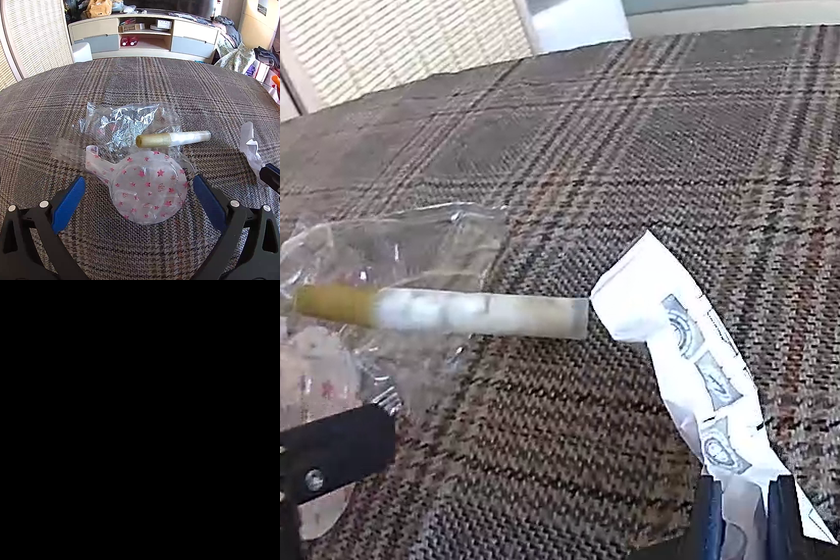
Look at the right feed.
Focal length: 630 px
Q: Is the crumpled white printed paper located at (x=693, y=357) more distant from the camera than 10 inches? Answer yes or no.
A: no
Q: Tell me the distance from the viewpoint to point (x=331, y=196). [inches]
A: about 14.7 inches
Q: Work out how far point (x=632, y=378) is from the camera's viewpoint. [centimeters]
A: about 17.8 centimeters
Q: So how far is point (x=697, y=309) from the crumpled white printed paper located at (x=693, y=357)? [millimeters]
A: about 11 millimeters
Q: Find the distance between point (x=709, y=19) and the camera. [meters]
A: about 1.326 meters
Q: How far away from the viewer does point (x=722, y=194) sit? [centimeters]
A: about 22.8 centimeters
